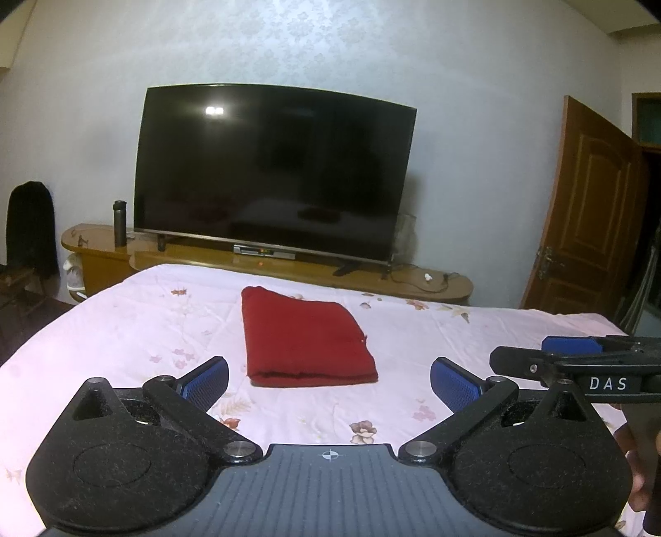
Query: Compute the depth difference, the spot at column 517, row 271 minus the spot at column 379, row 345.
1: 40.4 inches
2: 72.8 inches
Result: 1: 40.4 inches
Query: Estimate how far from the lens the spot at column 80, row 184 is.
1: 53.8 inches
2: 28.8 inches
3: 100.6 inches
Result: 1: 53.8 inches
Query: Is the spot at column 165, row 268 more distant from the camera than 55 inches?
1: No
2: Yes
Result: 1: No
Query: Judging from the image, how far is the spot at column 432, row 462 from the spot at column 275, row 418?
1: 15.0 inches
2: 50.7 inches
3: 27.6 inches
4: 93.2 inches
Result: 1: 15.0 inches
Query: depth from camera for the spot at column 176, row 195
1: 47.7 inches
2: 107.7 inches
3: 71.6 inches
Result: 1: 47.7 inches
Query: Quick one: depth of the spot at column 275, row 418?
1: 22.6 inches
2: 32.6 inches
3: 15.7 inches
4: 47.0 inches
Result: 3: 15.7 inches
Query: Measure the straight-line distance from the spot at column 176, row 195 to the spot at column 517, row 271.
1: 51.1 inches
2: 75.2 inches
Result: 2: 75.2 inches
